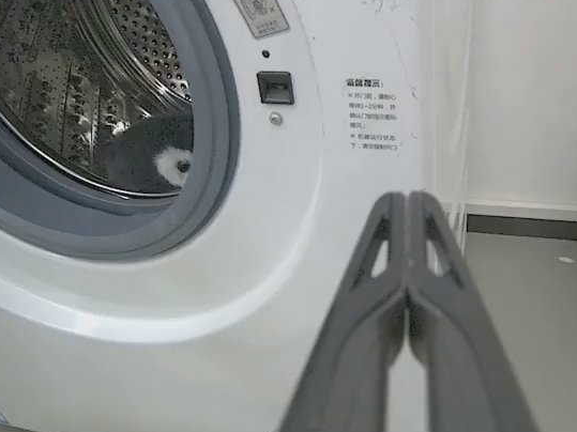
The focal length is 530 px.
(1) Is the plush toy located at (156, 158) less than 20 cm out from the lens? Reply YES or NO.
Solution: NO.
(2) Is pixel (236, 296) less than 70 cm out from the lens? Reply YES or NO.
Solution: YES.
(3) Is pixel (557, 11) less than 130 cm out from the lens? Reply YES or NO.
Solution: YES.
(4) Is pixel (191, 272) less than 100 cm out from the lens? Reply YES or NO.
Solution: YES.
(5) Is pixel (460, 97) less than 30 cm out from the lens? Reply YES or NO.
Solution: NO.
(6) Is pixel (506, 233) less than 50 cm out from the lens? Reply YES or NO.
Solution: NO.
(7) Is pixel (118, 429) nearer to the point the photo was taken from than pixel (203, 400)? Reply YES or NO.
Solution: NO.
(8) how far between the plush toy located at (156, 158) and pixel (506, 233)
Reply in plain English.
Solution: ~62.3 cm
